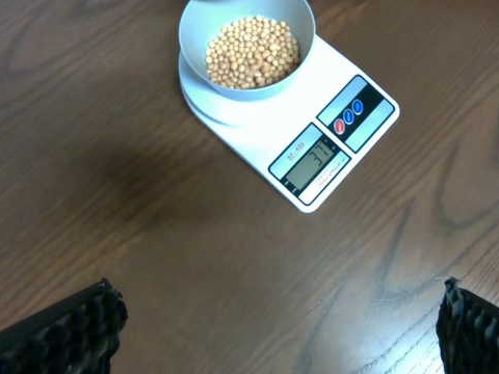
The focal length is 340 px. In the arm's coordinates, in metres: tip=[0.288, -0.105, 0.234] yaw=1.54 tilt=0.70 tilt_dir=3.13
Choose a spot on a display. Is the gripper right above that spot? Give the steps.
Display: at (318, 156)
Spot straight below the gripper: (285, 282)
Error right in the image ≈ 0.032 m
Error up in the image ≈ 0.124 m
Image right, in the arm's axes = (cos(yaw), sin(yaw)) = (cos(1.54), sin(1.54)) = (0.031, 1.000)
Image up, in the arm's axes = (-sin(yaw), cos(yaw)) = (-1.000, 0.031)
Move = error right · image right + error up · image up = 0.032 · (0.031, 1.000) + 0.124 · (-1.000, 0.031) = (-0.123, 0.036) m
Target = tip + move = (0.288, -0.105) + (-0.123, 0.036) = (0.165, -0.069) m
Length of the move = √((-0.123)² + 0.036²) = 0.128 m
Lined up (within 0.02 m)? 0.128 ≥ 0.02, so no
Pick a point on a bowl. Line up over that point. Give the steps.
Bowl: at (195, 17)
Spot straight below the gripper: (285, 282)
Error right in the image ≈ -0.084 m
Error up in the image ≈ 0.238 m
Image right, in the arm's axes = (cos(yaw), sin(yaw)) = (cos(1.54), sin(1.54)) = (0.031, 1.000)
Image up, in the arm's axes = (-sin(yaw), cos(yaw)) = (-1.000, 0.031)
Move = error right · image right + error up · image up = -0.084 · (0.031, 1.000) + 0.238 · (-1.000, 0.031) = (-0.241, -0.077) m
Target = tip + move = (0.288, -0.105) + (-0.241, -0.077) = (0.047, -0.182) m
Length of the move = √((-0.241)² + (-0.077)²) = 0.253 m
Lined up already (within 0.02 m)? 0.253 ≥ 0.02, so no
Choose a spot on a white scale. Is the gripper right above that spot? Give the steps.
White scale: at (303, 134)
Spot straight below the gripper: (285, 282)
Error right in the image ≈ 0.017 m
Error up in the image ≈ 0.146 m
Image right, in the arm's axes = (cos(yaw), sin(yaw)) = (cos(1.54), sin(1.54)) = (0.031, 1.000)
Image up, in the arm's axes = (-sin(yaw), cos(yaw)) = (-1.000, 0.031)
Move = error right · image right + error up · image up = 0.017 · (0.031, 1.000) + 0.146 · (-1.000, 0.031) = (-0.145, 0.022) m
Target = tip + move = (0.288, -0.105) + (-0.145, 0.022) = (0.143, -0.083) m
Length of the move = √((-0.145)² + 0.022²) = 0.147 m
Lined up (within 0.02 m)? 0.147 ≥ 0.02, so no
